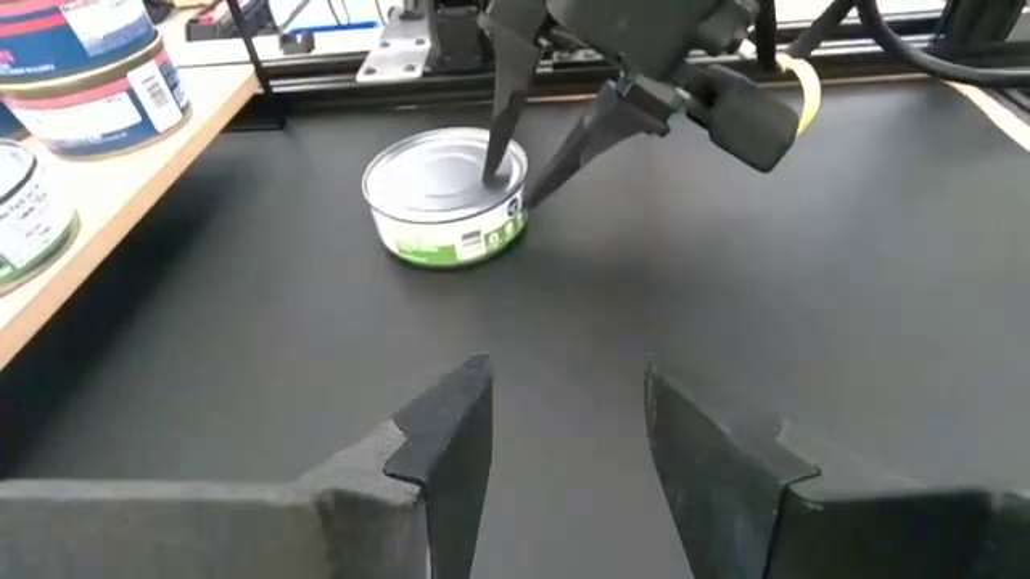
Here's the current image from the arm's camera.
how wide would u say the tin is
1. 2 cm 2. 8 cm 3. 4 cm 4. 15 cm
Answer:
2. 8 cm
